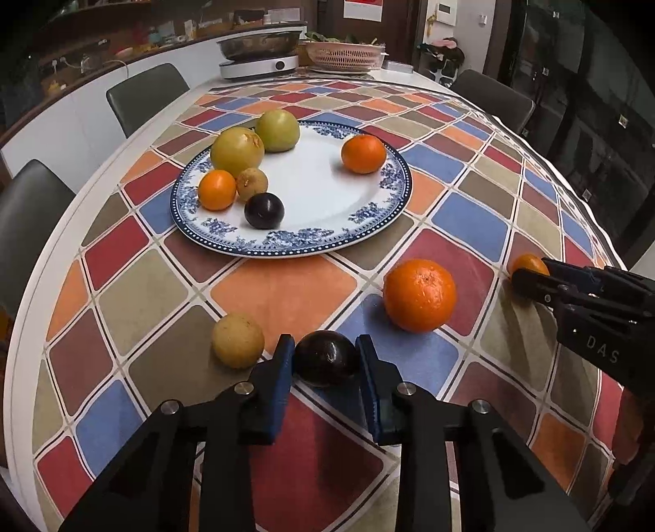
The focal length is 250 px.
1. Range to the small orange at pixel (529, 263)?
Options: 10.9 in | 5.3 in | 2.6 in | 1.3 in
5.3 in
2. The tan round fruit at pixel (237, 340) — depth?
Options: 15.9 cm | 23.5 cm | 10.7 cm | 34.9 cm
10.7 cm
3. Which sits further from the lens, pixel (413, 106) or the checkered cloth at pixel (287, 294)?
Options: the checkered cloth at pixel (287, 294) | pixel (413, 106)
pixel (413, 106)
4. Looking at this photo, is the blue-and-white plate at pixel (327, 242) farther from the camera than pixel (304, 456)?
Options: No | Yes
Yes
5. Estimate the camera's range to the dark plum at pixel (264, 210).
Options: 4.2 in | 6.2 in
6.2 in
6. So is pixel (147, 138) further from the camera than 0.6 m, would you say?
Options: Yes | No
No
